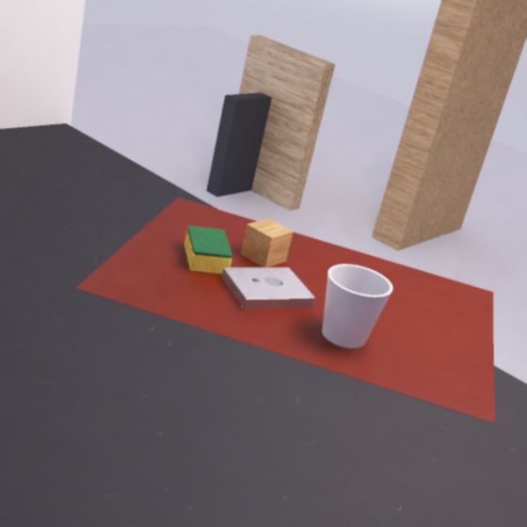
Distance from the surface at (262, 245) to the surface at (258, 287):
4.4 inches
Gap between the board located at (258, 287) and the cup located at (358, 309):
1.7 inches
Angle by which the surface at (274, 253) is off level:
90°
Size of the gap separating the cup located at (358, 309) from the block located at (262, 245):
6.2 inches
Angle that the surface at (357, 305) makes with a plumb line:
9°
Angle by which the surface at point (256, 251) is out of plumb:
0°
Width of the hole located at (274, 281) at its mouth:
1.1 inches
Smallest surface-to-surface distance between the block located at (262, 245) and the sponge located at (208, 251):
1.2 inches
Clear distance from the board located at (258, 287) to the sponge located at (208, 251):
0.3 inches
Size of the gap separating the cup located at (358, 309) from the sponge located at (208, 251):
6.6 inches
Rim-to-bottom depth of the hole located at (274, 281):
0.2 inches
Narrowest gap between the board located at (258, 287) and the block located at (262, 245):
1.1 inches
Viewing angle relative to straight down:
65°
